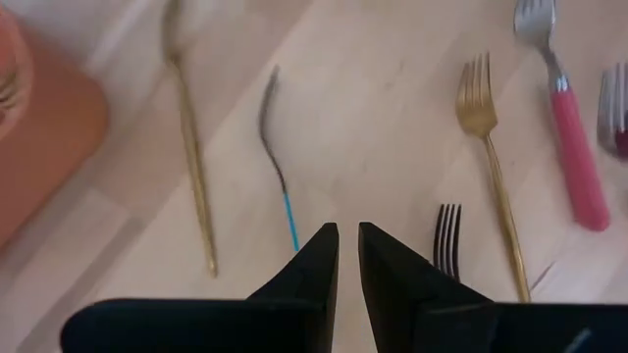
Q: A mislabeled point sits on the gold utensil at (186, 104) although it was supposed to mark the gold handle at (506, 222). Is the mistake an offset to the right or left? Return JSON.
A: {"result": "left"}
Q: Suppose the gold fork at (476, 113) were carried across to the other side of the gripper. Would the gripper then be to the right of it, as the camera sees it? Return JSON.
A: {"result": "yes"}
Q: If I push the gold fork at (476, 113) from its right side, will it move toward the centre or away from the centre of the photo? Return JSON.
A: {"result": "toward the centre"}
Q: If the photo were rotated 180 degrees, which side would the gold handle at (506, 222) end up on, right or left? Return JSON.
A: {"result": "left"}
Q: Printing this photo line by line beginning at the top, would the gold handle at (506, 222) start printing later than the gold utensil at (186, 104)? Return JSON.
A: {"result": "yes"}
